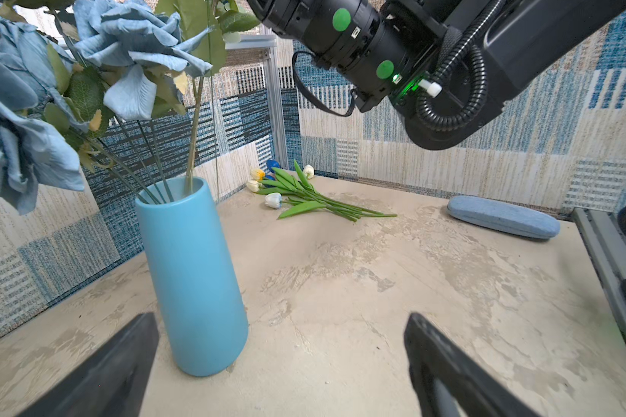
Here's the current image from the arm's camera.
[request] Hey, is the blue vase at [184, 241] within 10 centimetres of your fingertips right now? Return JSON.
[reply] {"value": false}
